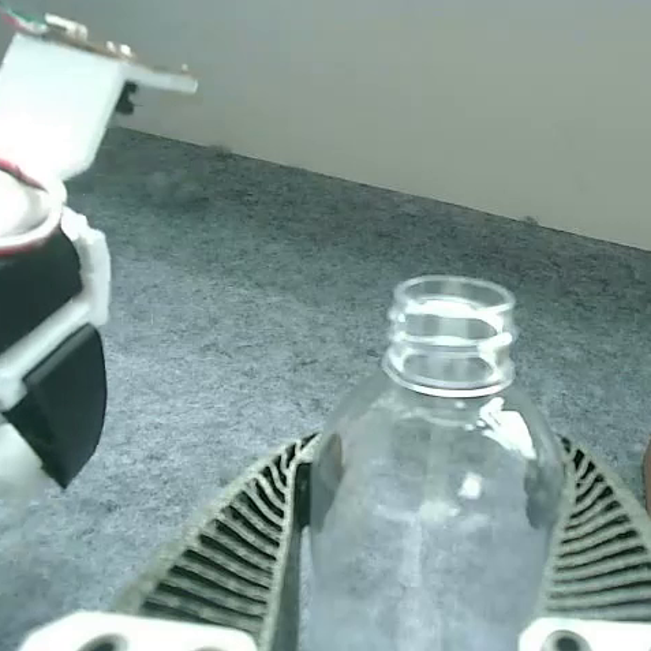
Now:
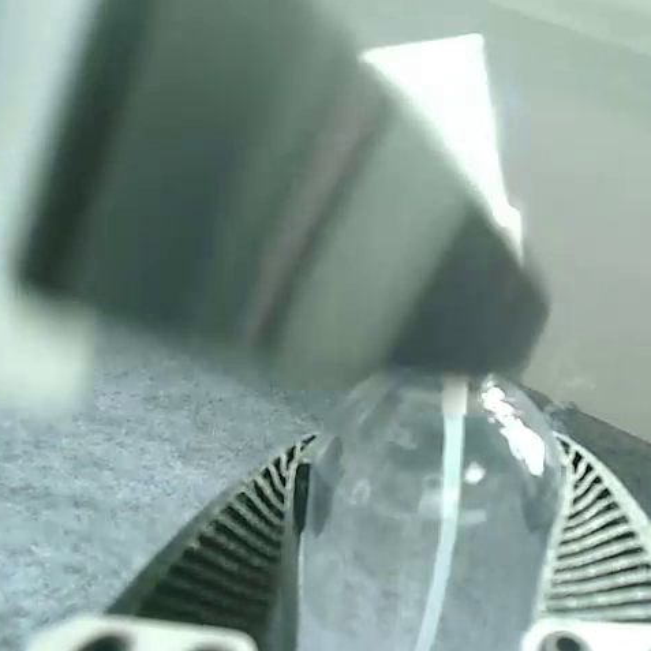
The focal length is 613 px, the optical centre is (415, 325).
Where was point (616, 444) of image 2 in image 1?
[579, 250]
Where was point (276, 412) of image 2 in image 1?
[216, 286]
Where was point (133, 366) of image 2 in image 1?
hidden
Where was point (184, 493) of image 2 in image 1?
[131, 382]
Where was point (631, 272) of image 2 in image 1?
[570, 58]
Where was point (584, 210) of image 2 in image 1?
out of view
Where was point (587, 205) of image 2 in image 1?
out of view
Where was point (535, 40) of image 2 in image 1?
out of view
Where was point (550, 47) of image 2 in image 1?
out of view
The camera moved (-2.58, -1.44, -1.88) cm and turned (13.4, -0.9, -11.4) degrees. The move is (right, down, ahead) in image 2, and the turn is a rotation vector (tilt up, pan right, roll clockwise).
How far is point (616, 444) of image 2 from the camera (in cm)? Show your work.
Match in image 1: (579, 250)
Lens distortion: small
With the camera's turn undone = (579, 250) rotated by (-13.4, 0.9, 11.4) degrees = (588, 428)
Disparity in x = 588 - 616 = -28 px
Pixels from centre = 588 - 415 = 173 px
Depth = (focal length * move right - pixels from centre * move ahead) / disparity = (613 * (-2.58) - 173 * (-1.88)) / (-28) = (-1581.54 - (-325.24)) / (-28) = -1256.3 / (-28) = 44.9 cm
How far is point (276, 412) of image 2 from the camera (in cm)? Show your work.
Match in image 1: (216, 286)
Lens distortion: small
With the camera's turn undone = (216, 286) rotated by (-13.4, 0.9, 11.4) degrees = (223, 391)
Disparity in x = 223 - 276 = -53 px
Pixels from centre = 223 - 415 = -192 px
Depth = (focal length * move right - pixels from centre * move ahead) / disparity = (613 * (-2.58) - (-192) * (-1.88)) / (-53) = (-1581.54 - 360.96) / (-53) = -1942.5 / (-53) = 36.7 cm
